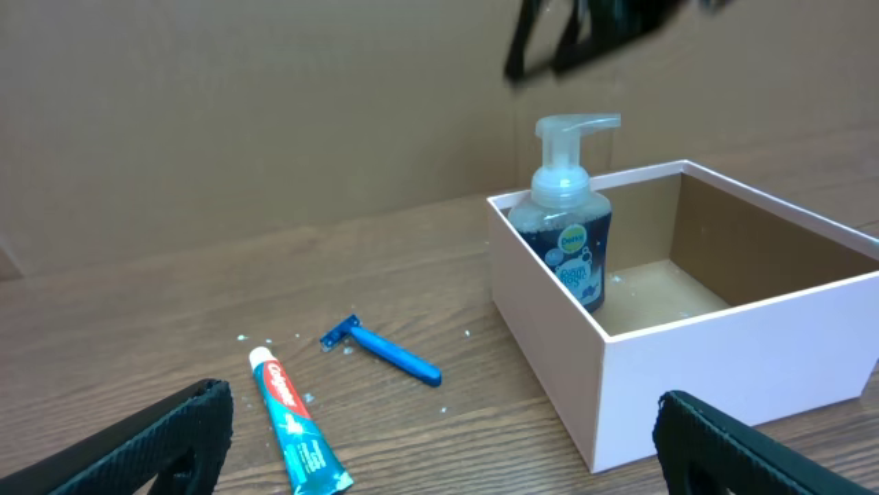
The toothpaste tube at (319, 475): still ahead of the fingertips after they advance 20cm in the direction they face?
Nope
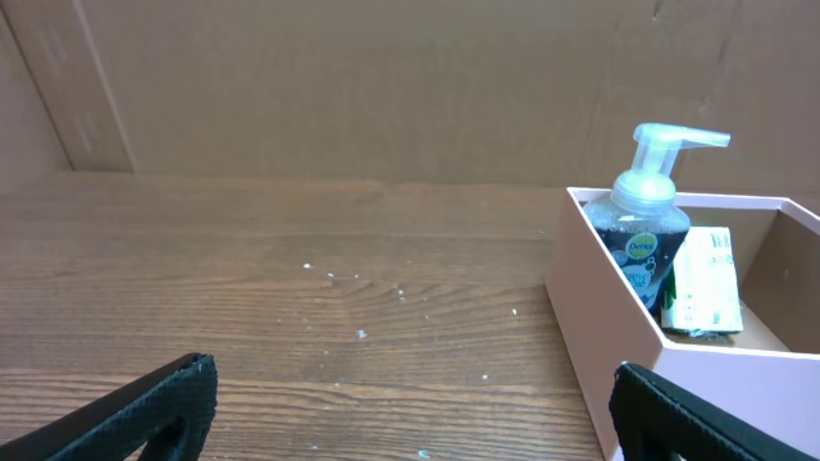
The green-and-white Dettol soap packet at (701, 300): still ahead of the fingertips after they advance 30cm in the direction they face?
Nope
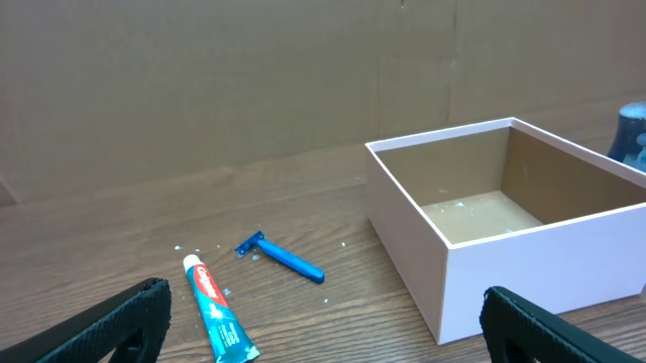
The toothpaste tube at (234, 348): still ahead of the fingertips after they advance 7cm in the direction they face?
Yep
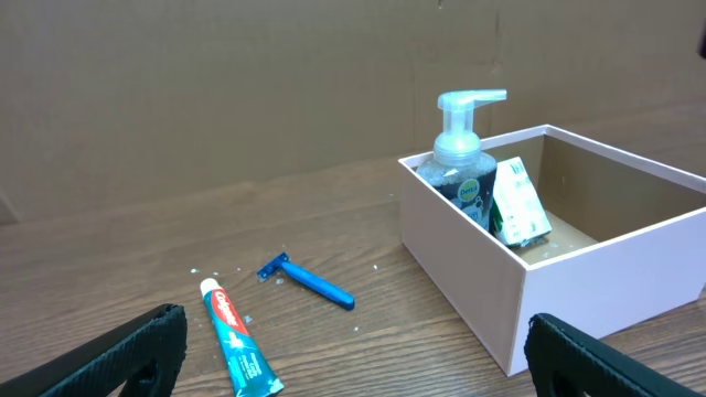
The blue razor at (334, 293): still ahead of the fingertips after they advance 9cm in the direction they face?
Yep
